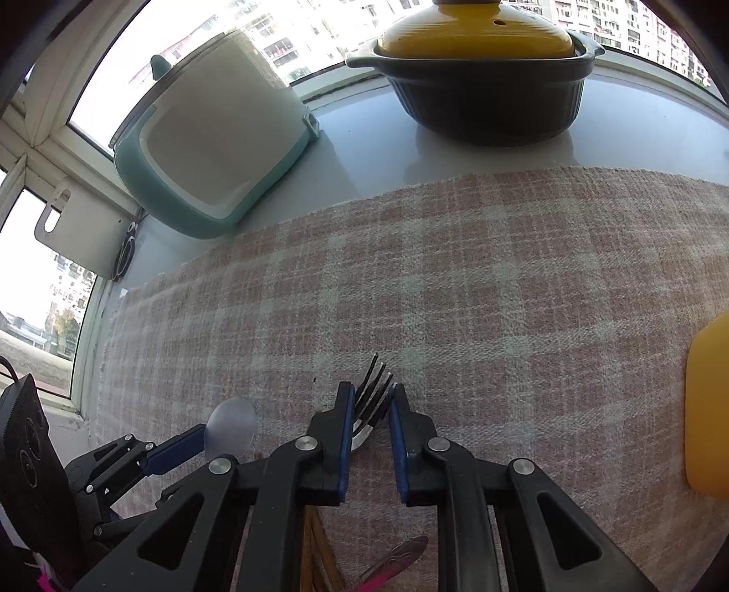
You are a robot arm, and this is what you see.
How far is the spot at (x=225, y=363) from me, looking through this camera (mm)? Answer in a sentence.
I'd estimate 177 mm.
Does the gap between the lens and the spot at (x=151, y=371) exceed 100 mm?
yes
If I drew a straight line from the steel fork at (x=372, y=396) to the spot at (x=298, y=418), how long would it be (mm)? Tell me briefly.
Approximately 45 mm.
